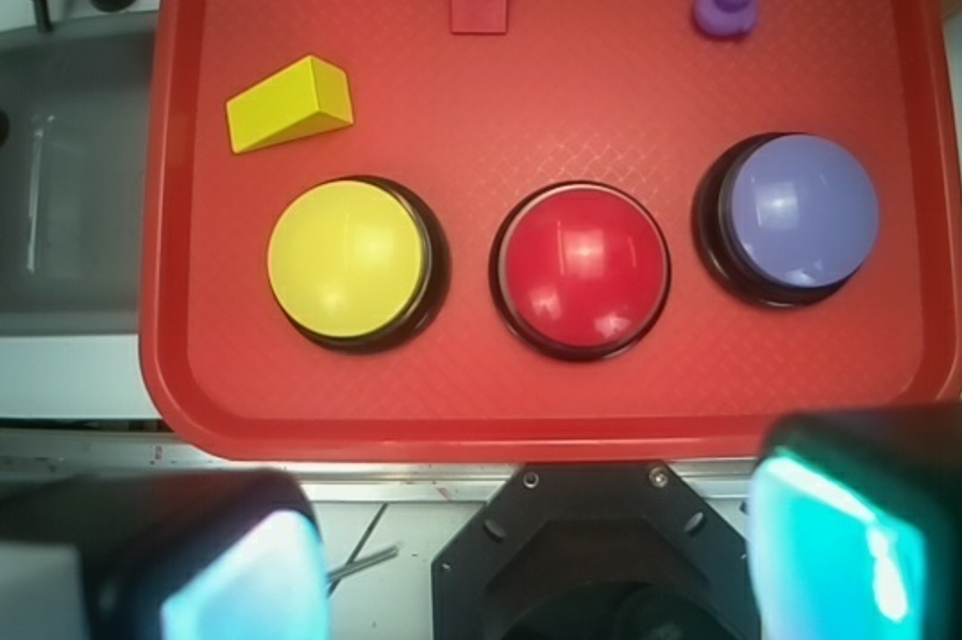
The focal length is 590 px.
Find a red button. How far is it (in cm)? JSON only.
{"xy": [580, 267], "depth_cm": 26.0}
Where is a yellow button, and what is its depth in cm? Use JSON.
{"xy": [347, 260], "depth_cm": 25.8}
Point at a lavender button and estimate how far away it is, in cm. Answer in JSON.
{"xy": [793, 211], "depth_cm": 26.6}
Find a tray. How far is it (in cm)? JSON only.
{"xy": [539, 413], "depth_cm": 28.9}
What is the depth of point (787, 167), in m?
0.27
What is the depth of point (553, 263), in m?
0.26
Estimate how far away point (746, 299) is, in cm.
29.5
